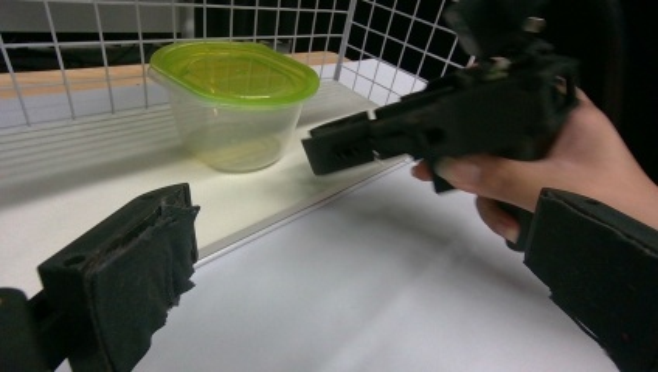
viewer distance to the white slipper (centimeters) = no white slipper in this image
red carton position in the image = not found
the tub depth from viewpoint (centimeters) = 20.9
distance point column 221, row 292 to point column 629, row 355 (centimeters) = 16.4
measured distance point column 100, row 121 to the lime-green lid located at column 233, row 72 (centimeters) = 10.6
